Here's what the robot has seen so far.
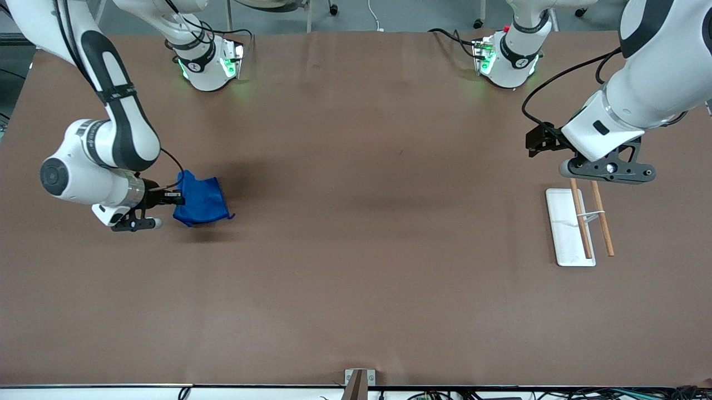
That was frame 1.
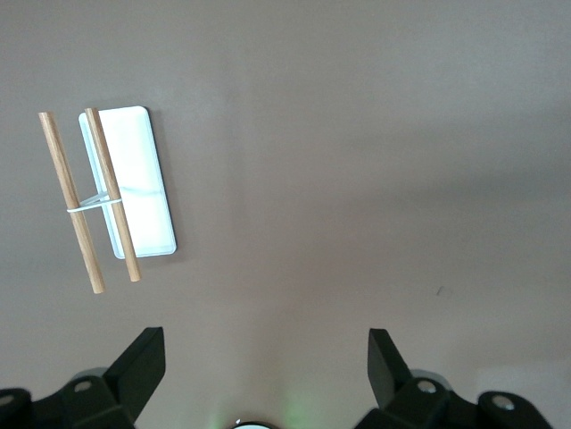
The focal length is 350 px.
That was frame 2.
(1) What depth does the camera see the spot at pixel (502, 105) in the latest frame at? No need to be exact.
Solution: approximately 524 millimetres
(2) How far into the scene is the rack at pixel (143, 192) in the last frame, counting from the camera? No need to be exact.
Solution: approximately 559 millimetres
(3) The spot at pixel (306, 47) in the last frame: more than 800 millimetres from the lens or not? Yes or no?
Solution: no
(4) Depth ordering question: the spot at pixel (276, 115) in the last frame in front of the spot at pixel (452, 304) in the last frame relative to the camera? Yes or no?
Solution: yes
